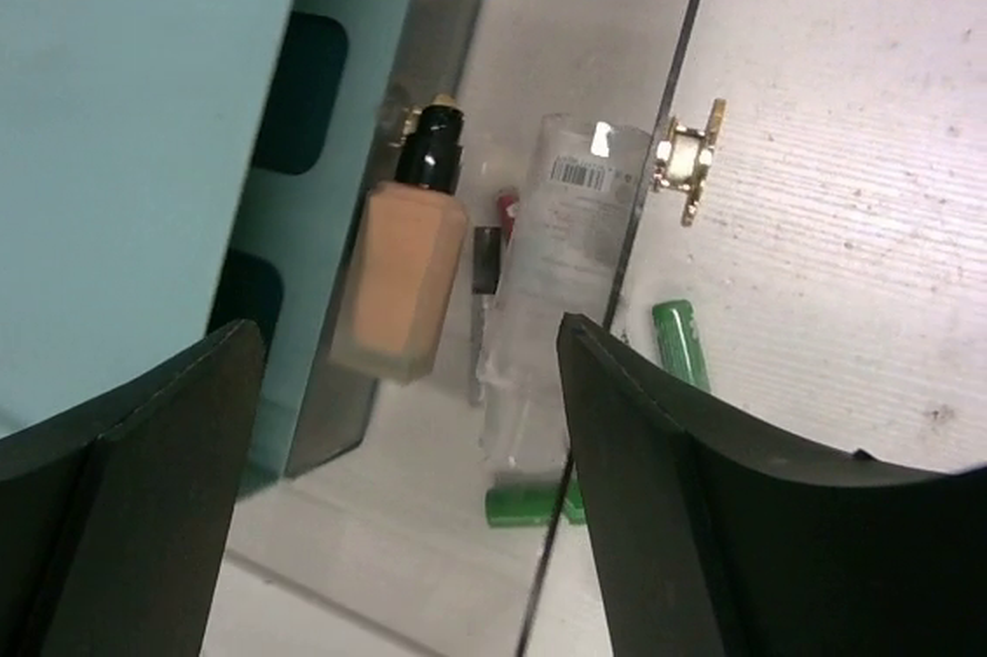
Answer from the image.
forward distance from the gripper tips along the gripper's axis to the beige bottle at 398,288: 2.7 in.
sideways alignment to the beige bottle at 398,288: Left 0.3 in.
